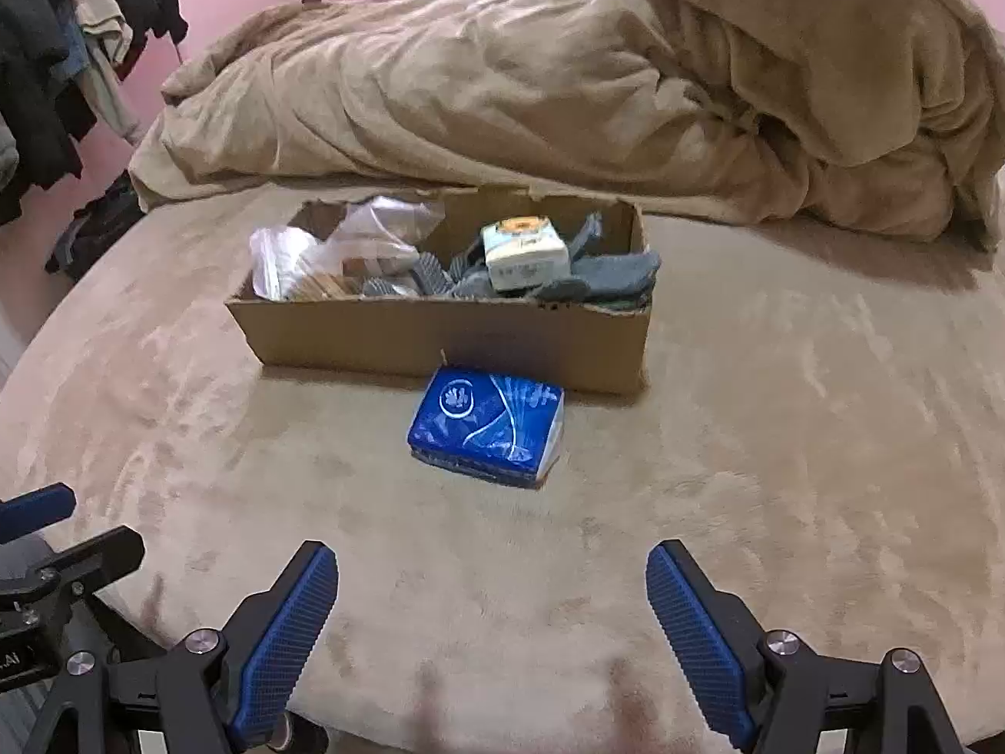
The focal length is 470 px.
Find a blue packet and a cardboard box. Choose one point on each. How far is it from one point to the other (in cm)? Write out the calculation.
Blue packet: pixel (488, 426), depth ≈ 24.8 cm
Cardboard box: pixel (453, 336), depth ≈ 25.4 cm
Offset in the image plane ≈ 5.2 cm
Depth offset = 25.4 − 24.8 = 0.6 cm
Total distance = √(offset in the image plane² + depth offset²) = √(5.2² + 0.6²) = 5.2 cm
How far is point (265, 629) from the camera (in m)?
0.079
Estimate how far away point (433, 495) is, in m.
0.251
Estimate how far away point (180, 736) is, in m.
0.049
